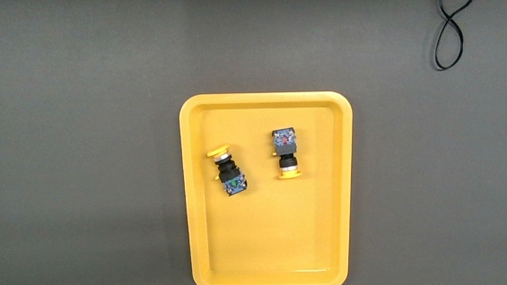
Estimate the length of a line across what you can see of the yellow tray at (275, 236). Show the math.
Real span ≈ 26.4 cm
Opposite edges: (185, 194), (349, 190)
Span in pixels = √((349 - 185)² + (194 - 190)²) = 164 px
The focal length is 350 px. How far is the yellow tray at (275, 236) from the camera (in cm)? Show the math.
Depth = focal length · real span / span in pixels = 350 · 26.4 / 164 = 56.3 cm
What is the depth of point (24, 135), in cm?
57.2
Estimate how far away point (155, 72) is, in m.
0.547
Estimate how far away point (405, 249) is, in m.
0.610
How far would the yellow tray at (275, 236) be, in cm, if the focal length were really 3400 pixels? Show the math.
Depth = focal length · real span / span in pixels = 3400 · 26.4 / 164 = 547.3 cm
